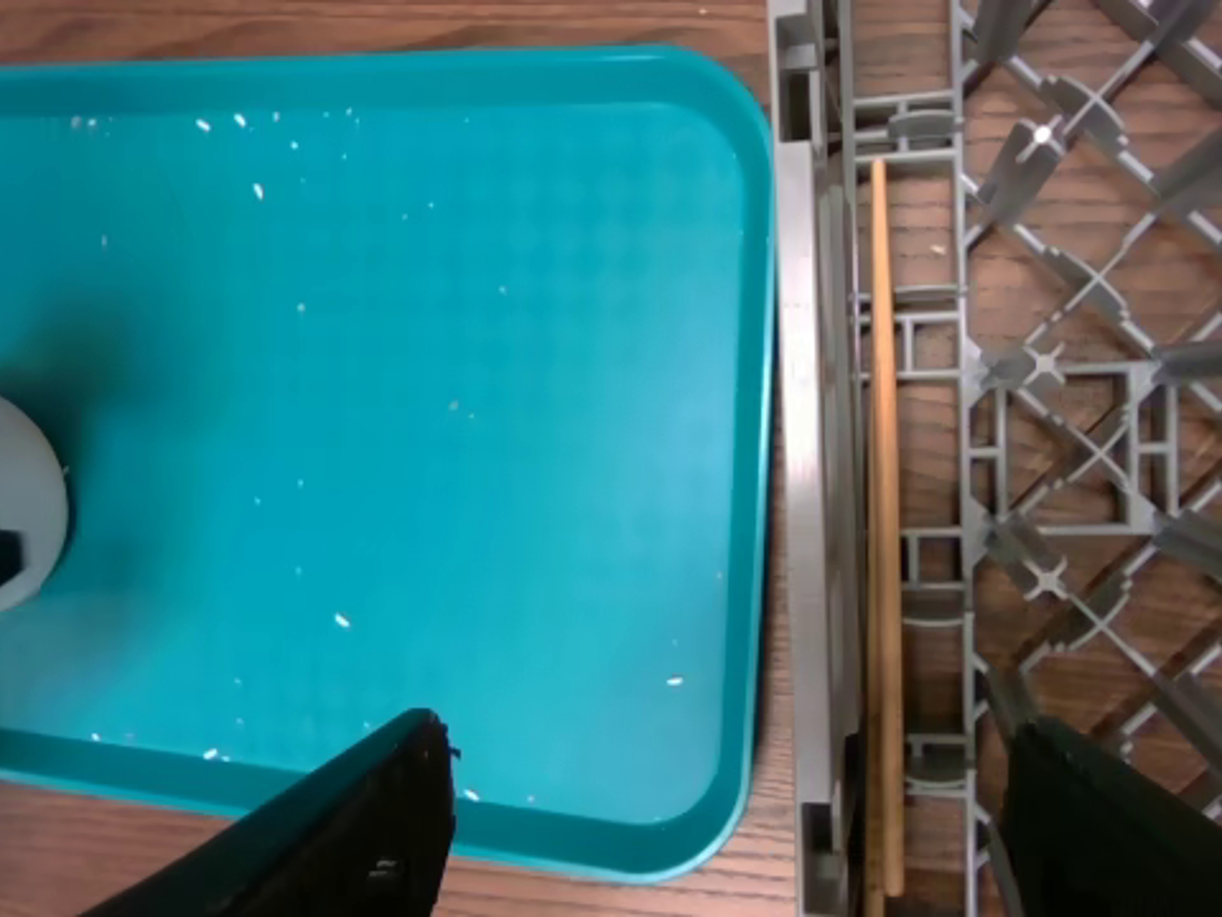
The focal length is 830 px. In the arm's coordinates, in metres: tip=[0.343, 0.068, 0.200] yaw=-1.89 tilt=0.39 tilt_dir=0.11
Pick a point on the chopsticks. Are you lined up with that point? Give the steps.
Chopsticks: pixel (887, 510)
Where the gripper would land: (802, 567)
Gap right in the image ~ 0.021 m
Gap up in the image ~ 0.004 m
Image right, in the arm's axes = (cos(yaw), sin(yaw)) = (cos(-1.89), sin(-1.89)) = (-0.314, -0.949)
Image up, in the arm's axes = (-sin(yaw), cos(yaw)) = (0.949, -0.314)
Move = gap right * image right + gap up * image up = 0.021 * (-0.314, -0.949) + 0.004 * (0.949, -0.314) = (-0.003, -0.021) m
Goal = tip + move = (0.343, 0.068) + (-0.003, -0.021) = (0.340, 0.047) m
Distance to move = sqrt((-0.003)**2 + (-0.021)**2) = 0.021 m
Lined up (within 0.02 m)? 0.021 >= 0.02, so no
